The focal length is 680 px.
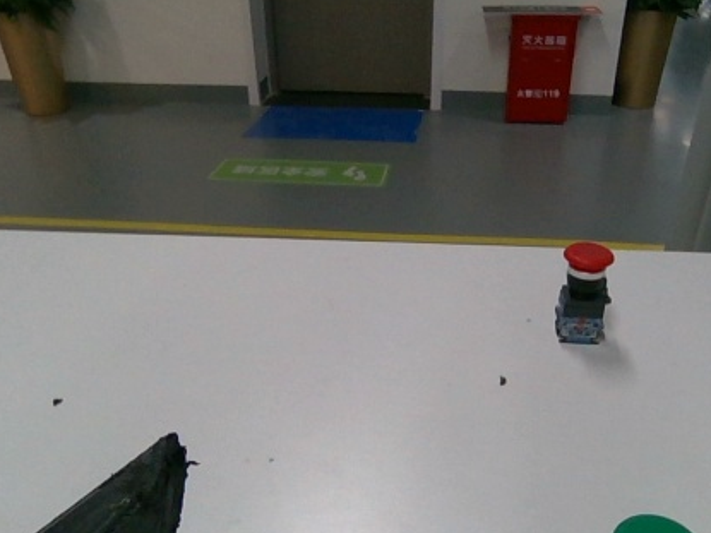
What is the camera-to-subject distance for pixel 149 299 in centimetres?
61.4

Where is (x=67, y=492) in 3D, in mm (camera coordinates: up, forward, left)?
(-136, 412, 172)

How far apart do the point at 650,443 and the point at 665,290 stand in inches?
8.24

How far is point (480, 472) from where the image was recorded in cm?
41.0

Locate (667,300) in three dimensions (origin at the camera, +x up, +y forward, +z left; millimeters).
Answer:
(-30, 576, -272)

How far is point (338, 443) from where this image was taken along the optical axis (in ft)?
1.442

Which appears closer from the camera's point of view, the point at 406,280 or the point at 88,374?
the point at 88,374

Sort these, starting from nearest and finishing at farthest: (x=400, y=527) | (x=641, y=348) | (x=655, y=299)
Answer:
(x=400, y=527), (x=641, y=348), (x=655, y=299)

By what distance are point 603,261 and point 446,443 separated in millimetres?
182

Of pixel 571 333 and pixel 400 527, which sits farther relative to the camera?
pixel 571 333

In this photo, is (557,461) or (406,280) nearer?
(557,461)

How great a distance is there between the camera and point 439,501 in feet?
1.281

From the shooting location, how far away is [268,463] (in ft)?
1.395

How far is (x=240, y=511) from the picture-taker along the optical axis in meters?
0.392

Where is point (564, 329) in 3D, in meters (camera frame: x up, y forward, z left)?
(-0.050, 0.521, -0.163)

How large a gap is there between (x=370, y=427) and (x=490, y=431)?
3.14 inches

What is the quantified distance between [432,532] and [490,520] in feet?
0.113

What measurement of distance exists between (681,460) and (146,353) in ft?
1.292

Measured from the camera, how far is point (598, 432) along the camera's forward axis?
43.6 centimetres

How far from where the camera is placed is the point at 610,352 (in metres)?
0.513

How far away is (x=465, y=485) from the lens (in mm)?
400

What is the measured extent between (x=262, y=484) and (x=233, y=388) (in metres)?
0.100

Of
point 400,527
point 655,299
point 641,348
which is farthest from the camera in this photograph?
point 655,299
